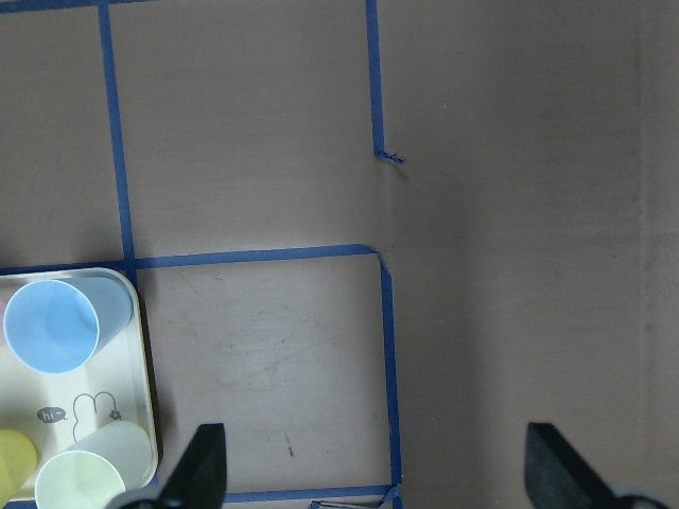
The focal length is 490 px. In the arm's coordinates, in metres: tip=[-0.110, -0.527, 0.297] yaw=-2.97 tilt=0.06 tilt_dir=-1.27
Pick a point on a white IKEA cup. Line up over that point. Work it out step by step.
White IKEA cup: at (88, 481)
Where the gripper would land: (360, 299)
Gap right in the picture ~ -0.259 m
Gap up in the picture ~ -0.163 m
Picture right, in the arm's axes = (cos(yaw), sin(yaw)) = (cos(-2.97), sin(-2.97)) = (-0.985, -0.171)
Picture up, in the arm's axes = (-sin(yaw), cos(yaw)) = (0.171, -0.985)
Move = gap right * picture right + gap up * picture up = -0.259 * (-0.985, -0.171) + (-0.163) * (0.171, -0.985) = (0.227, 0.205) m
Target = tip + move = (-0.110, -0.527) + (0.227, 0.205) = (0.117, -0.322) m
Length of the move = sqrt(0.227**2 + 0.205**2) = 0.306 m
Lined up before moving (within 0.02 m)? 0.306 >= 0.02, so no
